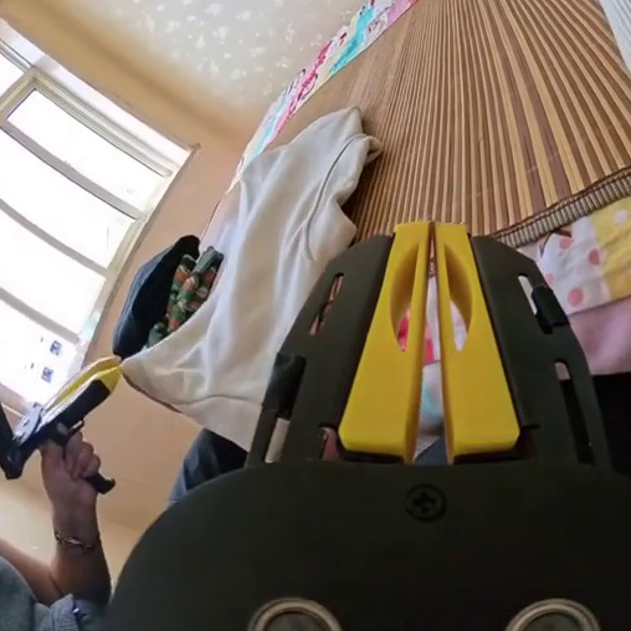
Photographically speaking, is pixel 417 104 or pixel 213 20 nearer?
pixel 417 104

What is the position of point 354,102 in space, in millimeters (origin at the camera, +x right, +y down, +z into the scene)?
(54, -391, 567)

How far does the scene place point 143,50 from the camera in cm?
173.2

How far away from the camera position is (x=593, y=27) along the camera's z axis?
0.139m

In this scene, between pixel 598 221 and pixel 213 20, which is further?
pixel 213 20

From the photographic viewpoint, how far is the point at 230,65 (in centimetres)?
171.5

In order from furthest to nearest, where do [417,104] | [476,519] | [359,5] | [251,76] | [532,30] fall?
[251,76] → [359,5] → [417,104] → [532,30] → [476,519]

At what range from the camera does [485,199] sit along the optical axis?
0.640ft

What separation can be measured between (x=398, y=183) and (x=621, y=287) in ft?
0.761

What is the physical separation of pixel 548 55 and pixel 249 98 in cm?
215.6

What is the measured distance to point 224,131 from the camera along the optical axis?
2155 mm

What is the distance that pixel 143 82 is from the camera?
6.355 feet

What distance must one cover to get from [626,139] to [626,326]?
0.100 meters

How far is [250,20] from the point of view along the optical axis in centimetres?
142.2

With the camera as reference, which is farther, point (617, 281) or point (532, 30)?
point (532, 30)

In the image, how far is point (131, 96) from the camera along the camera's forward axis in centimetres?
191.3

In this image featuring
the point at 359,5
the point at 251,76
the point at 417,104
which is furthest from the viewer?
the point at 251,76

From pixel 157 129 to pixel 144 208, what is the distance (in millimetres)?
499

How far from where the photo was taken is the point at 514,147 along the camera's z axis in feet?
0.614

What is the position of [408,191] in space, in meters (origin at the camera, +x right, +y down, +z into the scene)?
(0.077, -0.106, 0.278)

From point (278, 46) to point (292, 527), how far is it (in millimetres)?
2074

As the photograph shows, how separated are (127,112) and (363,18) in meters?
1.644

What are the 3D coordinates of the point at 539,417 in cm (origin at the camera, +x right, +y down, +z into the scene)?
(4.2, 2.2, 5.8)
